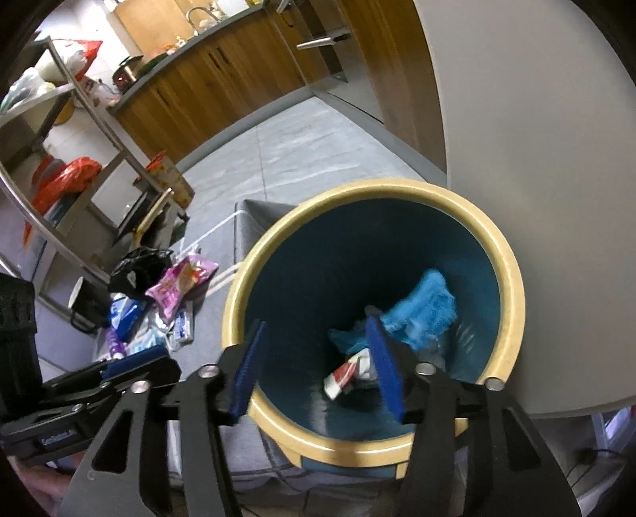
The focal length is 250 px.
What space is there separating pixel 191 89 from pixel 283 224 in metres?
1.564

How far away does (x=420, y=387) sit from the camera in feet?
0.225

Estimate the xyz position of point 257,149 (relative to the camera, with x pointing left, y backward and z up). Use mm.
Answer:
(320, -1146, 588)

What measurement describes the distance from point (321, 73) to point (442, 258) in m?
1.059

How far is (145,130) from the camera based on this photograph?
1.182 metres

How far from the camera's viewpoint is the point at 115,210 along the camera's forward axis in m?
0.891

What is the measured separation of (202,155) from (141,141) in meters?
0.506

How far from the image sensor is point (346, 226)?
28.0cm

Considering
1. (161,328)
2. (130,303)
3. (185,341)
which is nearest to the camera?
(185,341)

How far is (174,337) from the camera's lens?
0.886 feet

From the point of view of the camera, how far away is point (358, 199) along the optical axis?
0.839ft

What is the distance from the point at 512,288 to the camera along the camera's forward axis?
0.132 meters

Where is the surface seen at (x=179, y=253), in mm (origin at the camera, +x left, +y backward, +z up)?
(261, -407, 17)

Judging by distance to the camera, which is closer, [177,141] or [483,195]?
[483,195]

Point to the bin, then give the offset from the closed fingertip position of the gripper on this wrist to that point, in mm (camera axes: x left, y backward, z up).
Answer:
[513,286], offset (-136, -3, 20)

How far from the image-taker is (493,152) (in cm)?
14.3

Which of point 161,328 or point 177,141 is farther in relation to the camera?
point 177,141

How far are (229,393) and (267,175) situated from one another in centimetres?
95.8
